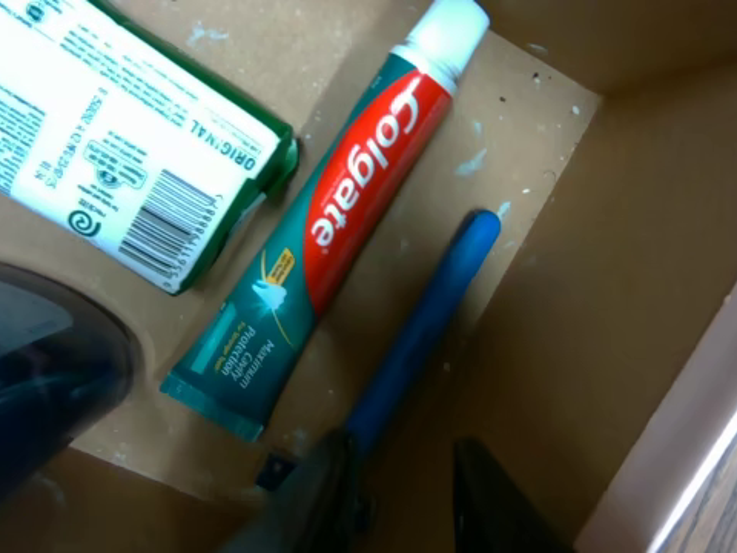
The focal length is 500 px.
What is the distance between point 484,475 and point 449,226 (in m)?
0.099

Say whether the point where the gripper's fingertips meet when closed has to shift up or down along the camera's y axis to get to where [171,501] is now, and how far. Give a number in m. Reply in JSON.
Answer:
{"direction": "down", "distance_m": 0.042}

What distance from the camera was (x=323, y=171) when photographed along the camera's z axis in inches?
5.58

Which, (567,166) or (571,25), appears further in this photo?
(567,166)

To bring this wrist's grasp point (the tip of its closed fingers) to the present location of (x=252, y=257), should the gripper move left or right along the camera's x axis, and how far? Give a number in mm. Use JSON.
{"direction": "left", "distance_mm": 42}

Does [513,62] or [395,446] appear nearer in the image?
[513,62]

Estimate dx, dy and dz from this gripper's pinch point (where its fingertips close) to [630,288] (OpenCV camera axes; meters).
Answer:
(0.048, -0.032, 0.003)

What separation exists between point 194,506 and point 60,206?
4.26 inches

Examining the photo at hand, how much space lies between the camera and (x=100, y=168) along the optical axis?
12.9 cm

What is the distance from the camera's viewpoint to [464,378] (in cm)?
15.5

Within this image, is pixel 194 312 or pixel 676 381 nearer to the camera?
pixel 676 381

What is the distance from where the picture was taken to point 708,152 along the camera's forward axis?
93mm

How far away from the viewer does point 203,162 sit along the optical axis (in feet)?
0.425

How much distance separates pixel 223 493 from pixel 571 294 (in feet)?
0.456

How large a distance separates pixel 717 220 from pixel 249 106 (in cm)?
10.9

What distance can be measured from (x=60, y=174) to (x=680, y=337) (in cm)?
14.3

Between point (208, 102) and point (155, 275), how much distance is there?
0.048 metres

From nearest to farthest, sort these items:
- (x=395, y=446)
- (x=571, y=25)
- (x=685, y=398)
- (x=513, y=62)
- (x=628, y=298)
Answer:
1. (x=685, y=398)
2. (x=628, y=298)
3. (x=571, y=25)
4. (x=513, y=62)
5. (x=395, y=446)

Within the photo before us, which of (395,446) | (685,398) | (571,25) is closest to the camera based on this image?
(685,398)

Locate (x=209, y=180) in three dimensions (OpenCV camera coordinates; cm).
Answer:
(-4.0, -2.5, 13.1)

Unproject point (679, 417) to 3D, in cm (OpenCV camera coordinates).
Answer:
(4.8, 2.2, 7.3)

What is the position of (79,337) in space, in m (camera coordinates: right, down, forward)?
(-0.081, 0.017, 0.145)

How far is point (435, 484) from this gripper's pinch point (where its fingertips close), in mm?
52

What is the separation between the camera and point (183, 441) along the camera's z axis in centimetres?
17.6

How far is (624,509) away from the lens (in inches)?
2.98

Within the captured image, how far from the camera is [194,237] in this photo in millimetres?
135

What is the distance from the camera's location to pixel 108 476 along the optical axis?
0.169 metres
